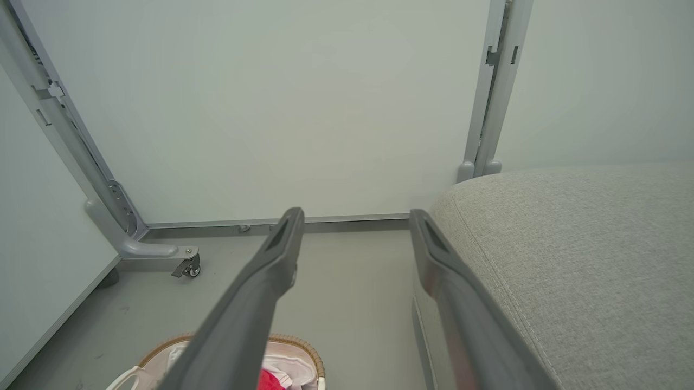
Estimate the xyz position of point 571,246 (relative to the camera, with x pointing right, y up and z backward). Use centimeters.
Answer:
(23.3, -5.5, -26.9)

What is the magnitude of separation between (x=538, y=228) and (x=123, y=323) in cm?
88.1

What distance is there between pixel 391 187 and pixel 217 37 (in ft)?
1.78

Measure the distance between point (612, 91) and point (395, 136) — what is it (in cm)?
51.3

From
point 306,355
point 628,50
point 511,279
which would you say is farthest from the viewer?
point 628,50

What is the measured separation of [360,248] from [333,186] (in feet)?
0.67

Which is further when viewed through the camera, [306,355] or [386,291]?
[386,291]

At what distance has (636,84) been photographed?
57.8cm

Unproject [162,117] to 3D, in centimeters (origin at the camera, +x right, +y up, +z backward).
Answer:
(-45.5, 18.8, -64.4)

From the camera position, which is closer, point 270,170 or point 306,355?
point 306,355

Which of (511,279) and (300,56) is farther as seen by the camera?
(300,56)

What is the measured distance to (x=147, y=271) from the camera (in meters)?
0.77

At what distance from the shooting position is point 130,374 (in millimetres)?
378

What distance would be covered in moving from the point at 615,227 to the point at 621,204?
0.05 metres

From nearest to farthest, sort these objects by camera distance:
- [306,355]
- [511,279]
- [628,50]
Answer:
[511,279], [306,355], [628,50]

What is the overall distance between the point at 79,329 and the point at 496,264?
0.93m

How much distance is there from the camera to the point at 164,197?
771mm

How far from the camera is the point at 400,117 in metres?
0.64

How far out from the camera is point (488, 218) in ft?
1.11

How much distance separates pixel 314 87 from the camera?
60.5 cm

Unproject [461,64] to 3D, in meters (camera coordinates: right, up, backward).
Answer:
(0.253, 0.284, -0.577)

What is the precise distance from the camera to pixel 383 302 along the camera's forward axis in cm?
63.2

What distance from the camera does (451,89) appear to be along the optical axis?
1.980 ft
